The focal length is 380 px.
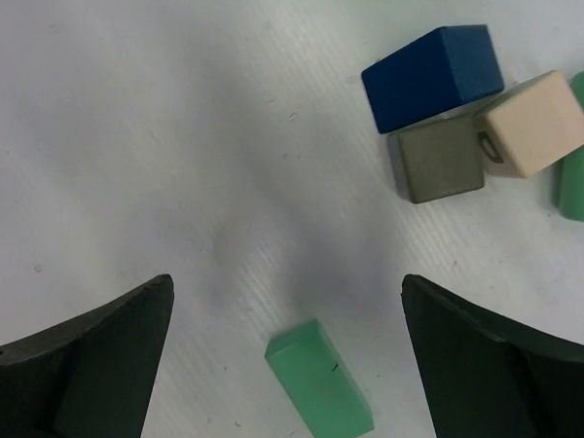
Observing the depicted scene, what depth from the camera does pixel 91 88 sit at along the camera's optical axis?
0.187 metres

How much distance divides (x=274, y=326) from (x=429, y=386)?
0.091 meters

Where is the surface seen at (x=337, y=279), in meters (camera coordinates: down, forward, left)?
(0.030, 0.187, -0.022)

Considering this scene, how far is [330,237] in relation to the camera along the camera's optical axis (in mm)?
185

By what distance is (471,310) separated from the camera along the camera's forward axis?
10.1 centimetres

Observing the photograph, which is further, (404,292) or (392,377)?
(392,377)

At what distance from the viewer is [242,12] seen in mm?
176

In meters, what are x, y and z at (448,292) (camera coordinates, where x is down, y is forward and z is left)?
(0.023, 0.118, -0.049)

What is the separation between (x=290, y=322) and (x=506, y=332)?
121 mm

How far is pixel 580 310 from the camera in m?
0.177

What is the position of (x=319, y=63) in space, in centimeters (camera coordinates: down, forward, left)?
(-7.0, 17.5, -1.3)

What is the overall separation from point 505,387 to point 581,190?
0.371 ft

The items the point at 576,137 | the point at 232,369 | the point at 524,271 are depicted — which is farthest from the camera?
the point at 232,369

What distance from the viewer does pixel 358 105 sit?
176 millimetres

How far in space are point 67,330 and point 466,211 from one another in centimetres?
16.3

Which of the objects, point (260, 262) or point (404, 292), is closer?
point (404, 292)

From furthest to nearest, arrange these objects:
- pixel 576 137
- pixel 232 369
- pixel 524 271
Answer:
pixel 232 369 → pixel 524 271 → pixel 576 137

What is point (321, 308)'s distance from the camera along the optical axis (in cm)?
19.0

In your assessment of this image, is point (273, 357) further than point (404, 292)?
Yes

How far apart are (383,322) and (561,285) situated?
0.277 ft

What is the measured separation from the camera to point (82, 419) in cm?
8.2

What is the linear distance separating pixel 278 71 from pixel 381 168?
0.065 m

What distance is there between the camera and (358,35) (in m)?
0.172
